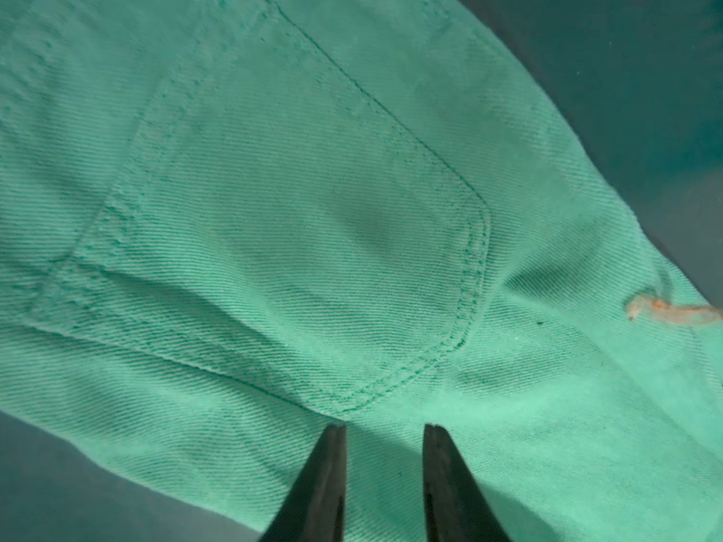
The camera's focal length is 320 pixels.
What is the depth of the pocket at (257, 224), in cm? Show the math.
Real span: about 14.3 cm
Opposite edges: (132, 151), (461, 344)
Span in pixels = sqrt((461 - 132)^2 + (344 - 151)^2) = 381 px
Depth = focal length * real span / span in pixels = 320 * 14.3 / 381 = 12.0 cm
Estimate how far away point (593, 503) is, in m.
0.180
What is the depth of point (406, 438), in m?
0.154
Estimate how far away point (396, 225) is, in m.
0.134
